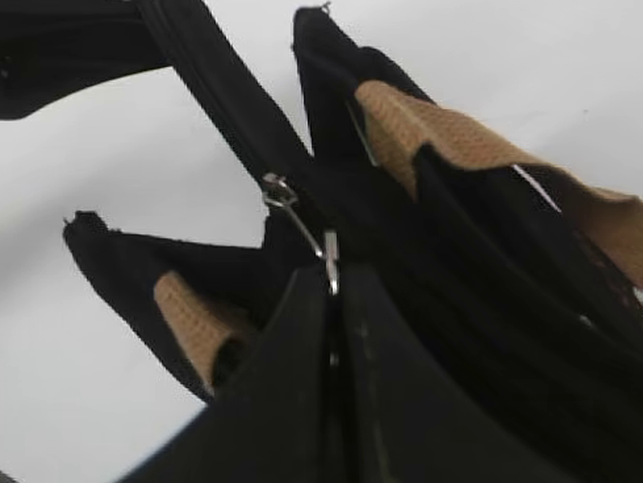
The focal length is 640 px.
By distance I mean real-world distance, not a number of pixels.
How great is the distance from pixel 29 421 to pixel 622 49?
0.396m

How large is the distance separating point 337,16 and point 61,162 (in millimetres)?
226

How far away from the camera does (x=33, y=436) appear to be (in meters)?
0.396

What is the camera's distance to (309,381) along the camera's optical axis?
84 millimetres

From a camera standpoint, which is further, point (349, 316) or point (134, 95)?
point (134, 95)

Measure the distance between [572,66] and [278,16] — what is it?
20.5 cm

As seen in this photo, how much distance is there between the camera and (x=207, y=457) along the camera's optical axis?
0.068 meters

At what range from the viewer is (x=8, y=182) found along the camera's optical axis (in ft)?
1.605

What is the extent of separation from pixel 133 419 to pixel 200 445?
1.067 feet

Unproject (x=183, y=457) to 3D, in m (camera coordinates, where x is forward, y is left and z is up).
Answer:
(0.068, 0.014, -0.022)

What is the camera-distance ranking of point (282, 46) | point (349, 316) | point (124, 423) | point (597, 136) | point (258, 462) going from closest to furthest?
point (258, 462) < point (349, 316) < point (597, 136) < point (124, 423) < point (282, 46)

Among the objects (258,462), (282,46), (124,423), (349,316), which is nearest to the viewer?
(258,462)

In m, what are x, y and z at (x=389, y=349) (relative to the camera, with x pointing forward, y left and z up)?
(0.090, -0.009, -0.015)

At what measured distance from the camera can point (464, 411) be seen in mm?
76

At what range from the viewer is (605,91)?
327 mm

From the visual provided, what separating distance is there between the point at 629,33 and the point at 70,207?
0.369 m

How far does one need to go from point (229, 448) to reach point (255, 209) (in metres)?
0.326

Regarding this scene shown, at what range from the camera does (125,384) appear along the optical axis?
38.3 cm

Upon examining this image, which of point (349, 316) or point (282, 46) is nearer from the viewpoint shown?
point (349, 316)

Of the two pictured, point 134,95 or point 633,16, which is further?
point 134,95

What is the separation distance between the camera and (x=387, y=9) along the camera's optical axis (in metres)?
0.404

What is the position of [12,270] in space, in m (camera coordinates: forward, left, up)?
(0.454, 0.210, -0.019)

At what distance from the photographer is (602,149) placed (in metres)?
0.318
